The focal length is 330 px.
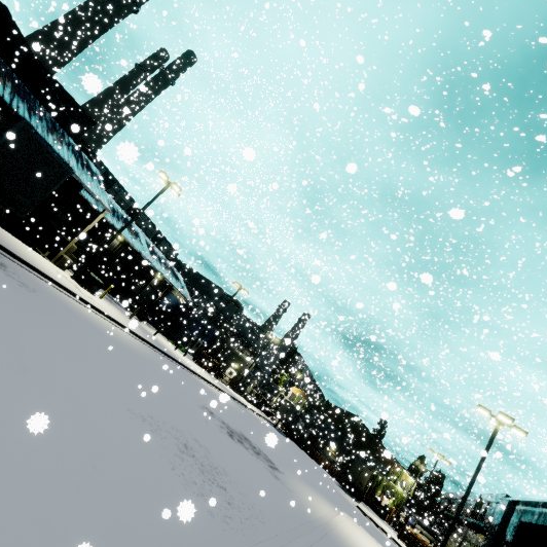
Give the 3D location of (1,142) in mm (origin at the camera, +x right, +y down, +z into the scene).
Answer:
(-9842, -4742, 10963)

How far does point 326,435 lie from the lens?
203ft

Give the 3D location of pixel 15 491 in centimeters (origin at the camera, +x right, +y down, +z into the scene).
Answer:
(-303, 254, 381)

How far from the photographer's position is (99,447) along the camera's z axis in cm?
615

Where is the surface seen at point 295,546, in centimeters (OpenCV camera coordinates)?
(51, 696, 892)

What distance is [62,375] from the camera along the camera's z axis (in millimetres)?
7626

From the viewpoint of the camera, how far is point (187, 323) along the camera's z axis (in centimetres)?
4682

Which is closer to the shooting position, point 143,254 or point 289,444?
point 143,254

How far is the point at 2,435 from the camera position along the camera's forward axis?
4408 millimetres

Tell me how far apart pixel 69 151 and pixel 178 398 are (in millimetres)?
20162

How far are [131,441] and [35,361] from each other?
2809 millimetres

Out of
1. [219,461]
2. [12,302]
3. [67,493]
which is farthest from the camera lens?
[219,461]

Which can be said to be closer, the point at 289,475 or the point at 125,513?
the point at 125,513

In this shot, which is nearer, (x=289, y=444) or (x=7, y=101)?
(x=7, y=101)

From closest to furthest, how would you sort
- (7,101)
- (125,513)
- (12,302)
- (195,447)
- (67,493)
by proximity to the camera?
(67,493), (125,513), (12,302), (195,447), (7,101)

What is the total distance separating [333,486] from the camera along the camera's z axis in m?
38.4

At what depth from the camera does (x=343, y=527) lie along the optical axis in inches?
691

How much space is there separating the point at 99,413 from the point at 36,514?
12.7ft

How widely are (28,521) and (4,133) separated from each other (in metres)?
12.9

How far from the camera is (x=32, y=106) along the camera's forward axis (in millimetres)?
21028

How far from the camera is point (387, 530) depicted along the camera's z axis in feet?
124

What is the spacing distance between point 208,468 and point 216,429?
6420mm

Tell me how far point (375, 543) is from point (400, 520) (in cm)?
3802
